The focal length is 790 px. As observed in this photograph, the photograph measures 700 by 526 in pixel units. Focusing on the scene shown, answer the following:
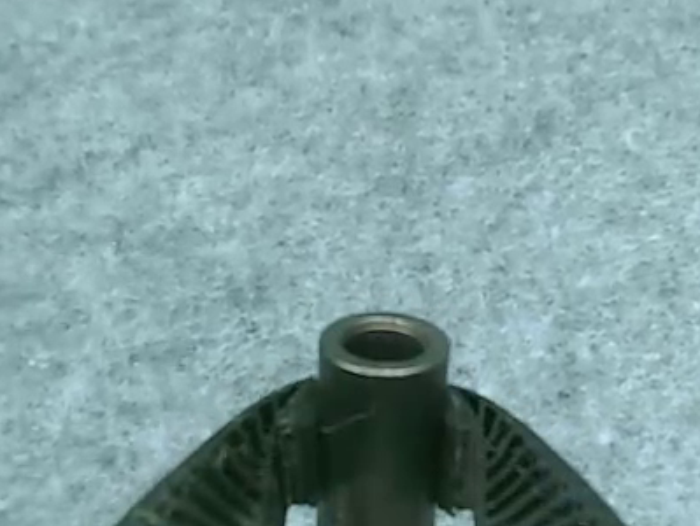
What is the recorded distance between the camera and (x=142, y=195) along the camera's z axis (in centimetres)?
16.9

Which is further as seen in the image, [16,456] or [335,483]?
[16,456]

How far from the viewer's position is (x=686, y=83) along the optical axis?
158 millimetres

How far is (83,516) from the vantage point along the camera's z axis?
0.171 m

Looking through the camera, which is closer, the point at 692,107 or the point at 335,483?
the point at 335,483

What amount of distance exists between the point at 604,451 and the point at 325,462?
0.072 meters

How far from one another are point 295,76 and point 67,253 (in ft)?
0.195

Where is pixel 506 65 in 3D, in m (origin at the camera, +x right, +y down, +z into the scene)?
(0.032, -0.041, 0.161)

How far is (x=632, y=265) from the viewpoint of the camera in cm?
16.0

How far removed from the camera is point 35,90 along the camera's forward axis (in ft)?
0.561

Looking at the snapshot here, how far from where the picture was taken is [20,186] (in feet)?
0.563

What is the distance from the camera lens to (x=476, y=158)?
0.532 feet

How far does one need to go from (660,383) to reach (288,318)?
0.258ft

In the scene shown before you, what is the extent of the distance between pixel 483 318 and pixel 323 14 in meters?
0.071

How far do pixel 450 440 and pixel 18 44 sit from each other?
12.2 cm

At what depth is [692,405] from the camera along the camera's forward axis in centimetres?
15.9

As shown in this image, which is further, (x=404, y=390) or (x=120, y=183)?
(x=120, y=183)

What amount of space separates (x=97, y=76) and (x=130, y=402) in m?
0.068

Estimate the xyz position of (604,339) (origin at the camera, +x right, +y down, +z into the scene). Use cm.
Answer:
(5.3, 1.6, 16.0)

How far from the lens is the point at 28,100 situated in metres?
0.171

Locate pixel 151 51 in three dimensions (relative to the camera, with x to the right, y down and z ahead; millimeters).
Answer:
(-41, -44, 169)
